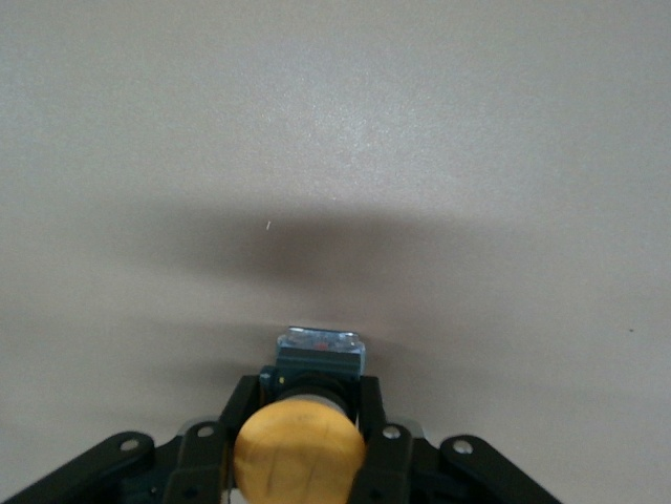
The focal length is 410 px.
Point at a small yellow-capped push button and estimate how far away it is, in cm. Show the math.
Location: (299, 452)
Edge pixels: (234, 451), (364, 451)
Apparent size = 364 - 234 = 130 px
Physical size ≈ 3.7 cm
Depth = focal length × physical size / apparent size = 410 × 3.7 / 130 = 11.7 cm
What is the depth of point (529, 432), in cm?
19.4
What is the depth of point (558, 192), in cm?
17.7
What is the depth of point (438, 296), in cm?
18.4
